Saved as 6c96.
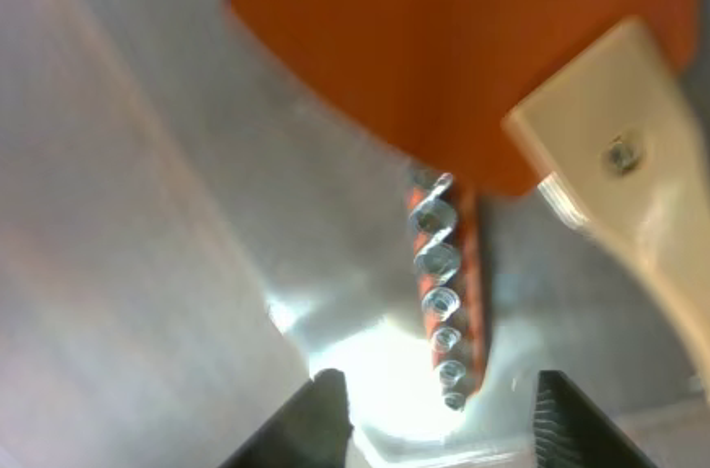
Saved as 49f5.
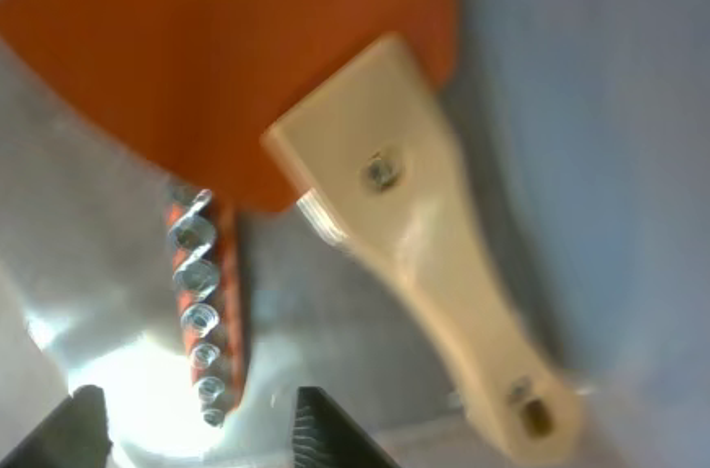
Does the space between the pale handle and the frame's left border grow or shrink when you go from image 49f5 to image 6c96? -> grow
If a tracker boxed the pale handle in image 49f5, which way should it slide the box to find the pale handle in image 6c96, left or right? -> right
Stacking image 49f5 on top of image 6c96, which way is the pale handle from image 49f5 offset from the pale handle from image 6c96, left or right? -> left
